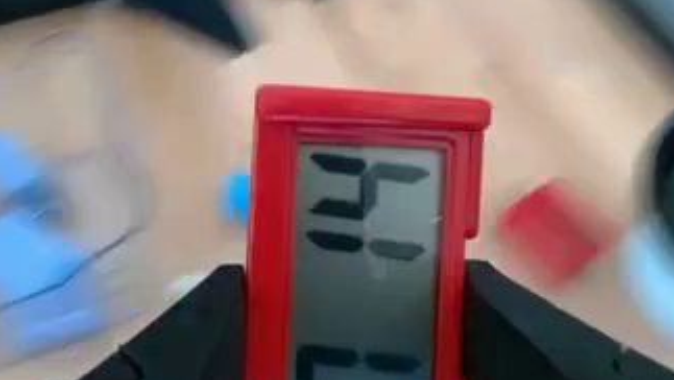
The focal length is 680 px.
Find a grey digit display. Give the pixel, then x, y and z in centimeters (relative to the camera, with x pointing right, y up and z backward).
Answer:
(364, 310), at (0.4, -1.7, -9.9)

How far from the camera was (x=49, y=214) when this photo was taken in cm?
46.8

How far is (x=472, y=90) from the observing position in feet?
1.809

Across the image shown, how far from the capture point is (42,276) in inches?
14.85

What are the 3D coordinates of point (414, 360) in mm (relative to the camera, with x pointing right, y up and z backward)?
(11, -25, -99)

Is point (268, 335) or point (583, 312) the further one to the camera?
point (583, 312)

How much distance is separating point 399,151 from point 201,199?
397 mm

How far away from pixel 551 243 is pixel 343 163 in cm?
37.5

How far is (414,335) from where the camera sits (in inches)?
3.91

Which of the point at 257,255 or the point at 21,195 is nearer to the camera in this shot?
the point at 257,255

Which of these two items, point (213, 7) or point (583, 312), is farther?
point (583, 312)

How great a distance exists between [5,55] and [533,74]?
440 mm

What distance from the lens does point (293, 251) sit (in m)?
0.098

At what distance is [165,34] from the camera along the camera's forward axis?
1.876 ft

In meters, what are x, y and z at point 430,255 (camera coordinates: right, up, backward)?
(0.014, -0.010, -0.100)

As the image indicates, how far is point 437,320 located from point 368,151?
2.7 cm

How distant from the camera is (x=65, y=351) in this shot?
0.415 m

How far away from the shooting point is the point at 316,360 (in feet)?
0.321
